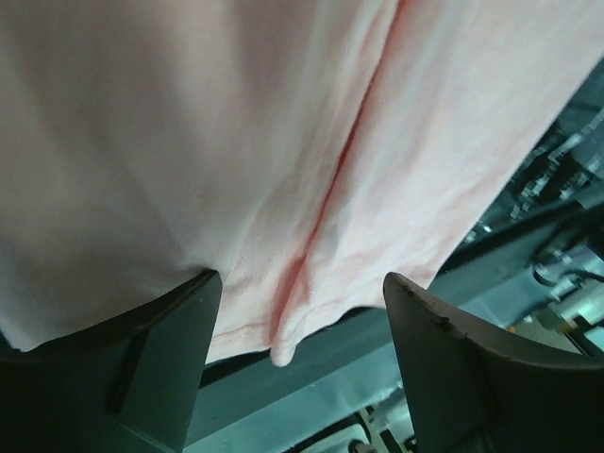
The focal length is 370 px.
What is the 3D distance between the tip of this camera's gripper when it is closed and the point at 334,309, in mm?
80

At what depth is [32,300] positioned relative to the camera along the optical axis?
0.110 metres

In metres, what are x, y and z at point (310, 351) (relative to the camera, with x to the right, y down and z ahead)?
(0.005, 0.096, 0.289)

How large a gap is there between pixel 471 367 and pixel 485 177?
14.8 centimetres

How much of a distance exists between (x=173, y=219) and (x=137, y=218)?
10 millimetres

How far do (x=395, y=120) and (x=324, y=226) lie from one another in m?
0.051

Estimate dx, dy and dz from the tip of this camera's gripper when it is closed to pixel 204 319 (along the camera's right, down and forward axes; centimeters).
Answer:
(-3.4, 1.3, -1.8)

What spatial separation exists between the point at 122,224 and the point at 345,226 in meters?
0.087

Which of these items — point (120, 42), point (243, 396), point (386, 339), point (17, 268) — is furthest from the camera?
point (386, 339)

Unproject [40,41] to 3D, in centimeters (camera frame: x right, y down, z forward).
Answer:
(-4.9, -3.5, 6.7)

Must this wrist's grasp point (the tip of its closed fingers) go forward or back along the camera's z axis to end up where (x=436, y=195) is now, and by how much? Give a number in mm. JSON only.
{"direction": "forward", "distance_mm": 33}

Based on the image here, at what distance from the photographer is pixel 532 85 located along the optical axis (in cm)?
15.6

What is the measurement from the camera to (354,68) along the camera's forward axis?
107 millimetres

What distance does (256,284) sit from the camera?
162mm

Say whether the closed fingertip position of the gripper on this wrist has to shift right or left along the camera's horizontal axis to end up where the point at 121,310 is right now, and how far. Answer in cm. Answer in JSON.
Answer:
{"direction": "left", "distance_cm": 6.4}

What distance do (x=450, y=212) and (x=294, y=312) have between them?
4.05 inches

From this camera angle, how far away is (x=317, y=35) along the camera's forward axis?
9.2 cm

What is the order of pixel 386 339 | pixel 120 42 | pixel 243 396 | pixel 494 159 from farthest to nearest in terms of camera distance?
pixel 386 339 > pixel 243 396 > pixel 494 159 > pixel 120 42

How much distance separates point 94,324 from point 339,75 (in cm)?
11.7

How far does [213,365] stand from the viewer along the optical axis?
0.231m

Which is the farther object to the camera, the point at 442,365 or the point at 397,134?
the point at 397,134

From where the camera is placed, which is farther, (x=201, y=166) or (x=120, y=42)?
(x=201, y=166)

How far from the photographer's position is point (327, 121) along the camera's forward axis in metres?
0.117

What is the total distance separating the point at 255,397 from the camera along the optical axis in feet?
1.029

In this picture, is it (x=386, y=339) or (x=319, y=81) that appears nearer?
(x=319, y=81)

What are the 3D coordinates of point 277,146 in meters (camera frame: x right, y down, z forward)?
(-0.008, -0.026, 0.113)

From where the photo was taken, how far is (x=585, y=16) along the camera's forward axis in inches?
5.46
